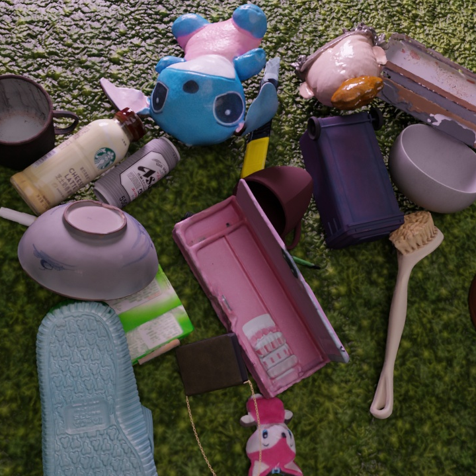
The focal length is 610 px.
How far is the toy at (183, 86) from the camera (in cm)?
76.6
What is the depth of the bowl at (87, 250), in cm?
65.6
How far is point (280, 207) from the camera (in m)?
0.718
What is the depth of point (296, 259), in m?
0.757
